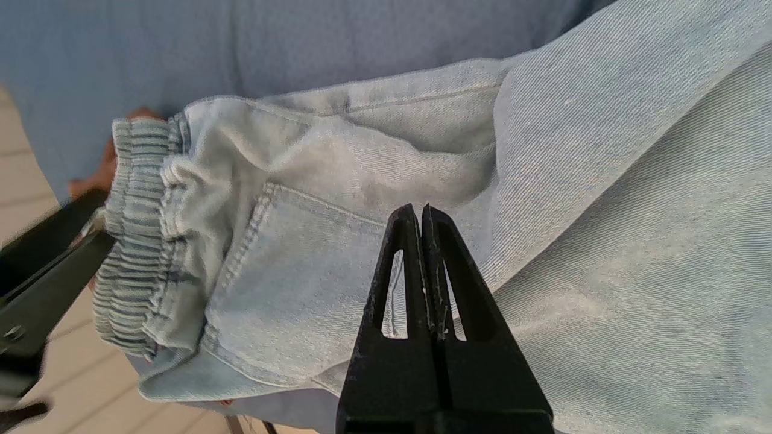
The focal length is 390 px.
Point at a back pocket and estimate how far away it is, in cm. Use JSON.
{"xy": [293, 288], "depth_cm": 23.5}
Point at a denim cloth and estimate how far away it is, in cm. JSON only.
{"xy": [582, 146], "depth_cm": 13.8}
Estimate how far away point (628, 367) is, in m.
0.213
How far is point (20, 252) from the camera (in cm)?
22.5
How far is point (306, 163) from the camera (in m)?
0.238
